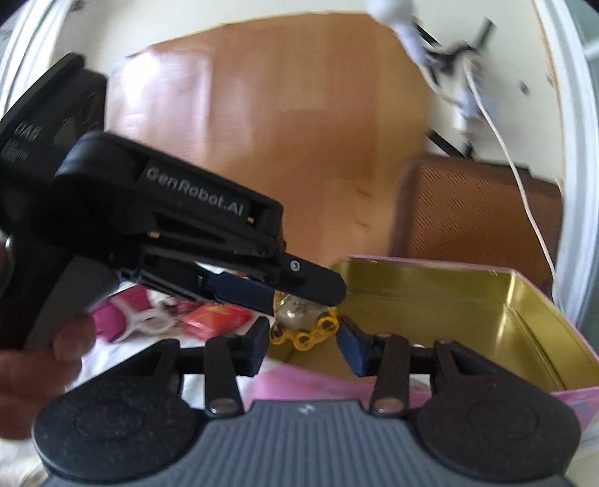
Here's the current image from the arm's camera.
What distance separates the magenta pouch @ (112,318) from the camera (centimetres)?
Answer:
29.2 cm
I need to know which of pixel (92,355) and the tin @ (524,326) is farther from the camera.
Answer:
the tin @ (524,326)
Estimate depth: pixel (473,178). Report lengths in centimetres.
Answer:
39.5 cm
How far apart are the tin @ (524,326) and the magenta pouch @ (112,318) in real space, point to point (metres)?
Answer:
0.567 m
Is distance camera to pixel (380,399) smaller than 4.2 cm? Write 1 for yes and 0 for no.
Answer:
0
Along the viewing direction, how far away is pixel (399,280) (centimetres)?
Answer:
43.1 cm
